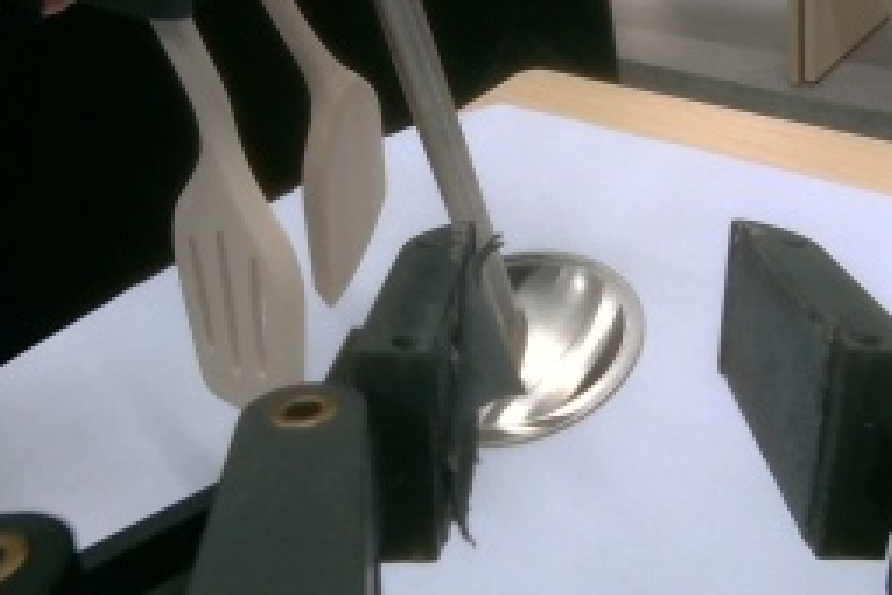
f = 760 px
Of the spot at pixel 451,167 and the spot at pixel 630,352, the spot at pixel 630,352 is lower.
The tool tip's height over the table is 0.219 m.
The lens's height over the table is 0.291 m.
